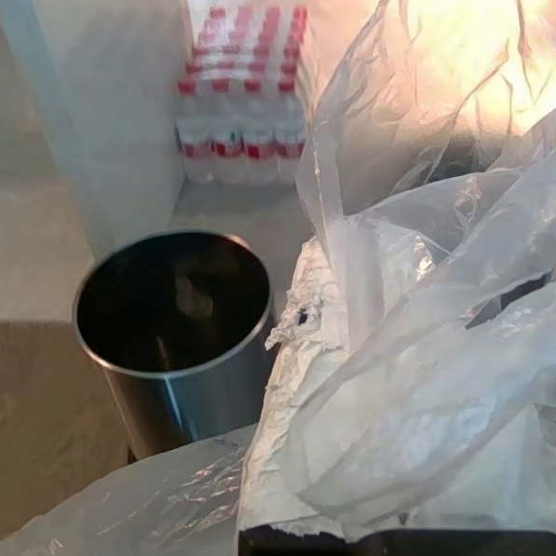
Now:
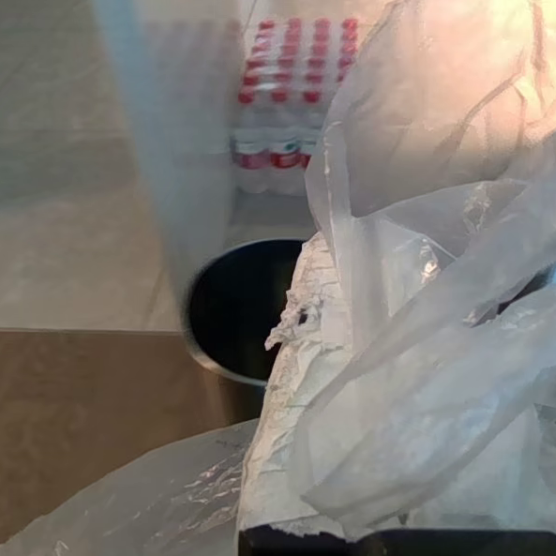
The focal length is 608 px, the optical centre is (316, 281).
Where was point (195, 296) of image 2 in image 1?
[86, 288]
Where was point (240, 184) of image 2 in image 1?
[187, 173]
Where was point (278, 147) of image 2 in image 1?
[221, 136]
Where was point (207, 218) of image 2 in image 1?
[142, 209]
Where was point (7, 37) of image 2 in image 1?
out of view
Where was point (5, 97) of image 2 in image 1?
out of view
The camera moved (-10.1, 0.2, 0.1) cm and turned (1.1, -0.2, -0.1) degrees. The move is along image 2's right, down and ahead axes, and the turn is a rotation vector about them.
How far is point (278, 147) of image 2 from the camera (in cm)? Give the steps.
Same point in image 1: (221, 136)
Lens distortion: small
Without the rotation = (221, 136) rotated by (-1.1, 0.2, 0.1) degrees = (224, 148)
Parallax in x = 224 - 278 = -54 px
Pixels from centre = 224 - 316 = -92 px
Depth = (focal length · move right - pixels from centre · move ahead) / parallax = (608 · (-10.1) - (-92) · 0.1) / (-54) = (-6140.8 - (-9.2)) / (-54) = -6131.6 / (-54) = 113.5 cm
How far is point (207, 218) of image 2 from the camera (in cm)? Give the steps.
Same point in image 1: (142, 209)
Lens distortion: small
Without the rotation = (142, 209) rotated by (-1.1, 0.2, 0.1) degrees = (145, 221)
Parallax in x = 145 - 207 = -62 px
Pixels from centre = 145 - 316 = -171 px
Depth = (focal length · move right - pixels from centre · move ahead) / parallax = (608 · (-10.1) - (-171) · 0.1) / (-62) = (-6140.8 - (-17.1)) / (-62) = -6123.7 / (-62) = 98.8 cm
